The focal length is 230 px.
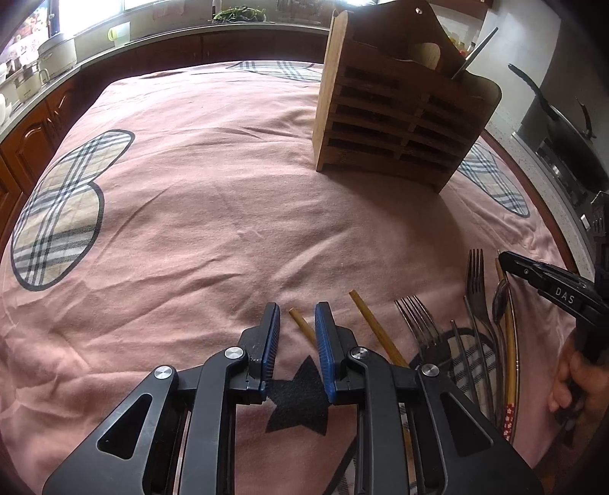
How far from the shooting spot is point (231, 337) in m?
0.113

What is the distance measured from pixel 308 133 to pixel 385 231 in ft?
0.443

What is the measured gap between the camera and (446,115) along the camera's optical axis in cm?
13.8

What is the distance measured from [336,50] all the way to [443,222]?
0.561 ft

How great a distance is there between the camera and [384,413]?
48mm

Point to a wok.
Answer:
(571, 140)

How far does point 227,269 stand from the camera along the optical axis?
0.133 meters

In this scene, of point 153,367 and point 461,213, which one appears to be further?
point 461,213

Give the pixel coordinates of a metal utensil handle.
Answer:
[475,51]

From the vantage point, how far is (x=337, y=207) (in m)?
0.173

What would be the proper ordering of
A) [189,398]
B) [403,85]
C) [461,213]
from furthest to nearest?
[461,213]
[403,85]
[189,398]

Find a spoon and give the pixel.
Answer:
[500, 295]

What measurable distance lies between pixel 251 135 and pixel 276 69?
274mm

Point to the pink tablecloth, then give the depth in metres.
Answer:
(213,228), 0.147 metres

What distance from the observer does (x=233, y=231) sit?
0.485ft

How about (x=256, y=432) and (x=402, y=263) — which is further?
(x=402, y=263)

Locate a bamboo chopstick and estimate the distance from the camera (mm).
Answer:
[302,325], 123 mm

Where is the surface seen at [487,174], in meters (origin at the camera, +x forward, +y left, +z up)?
(0.262, -0.305, 0.118)

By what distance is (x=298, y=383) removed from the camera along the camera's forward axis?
0.347 ft

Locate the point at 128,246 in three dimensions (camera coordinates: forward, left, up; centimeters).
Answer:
(13.0, 11.1, 0.2)

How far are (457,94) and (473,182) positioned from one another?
0.175 meters

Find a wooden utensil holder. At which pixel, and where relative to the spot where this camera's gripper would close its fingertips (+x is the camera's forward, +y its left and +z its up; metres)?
(403,110), offset (0.012, -0.084, 0.141)

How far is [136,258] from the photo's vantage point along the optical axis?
0.415 feet
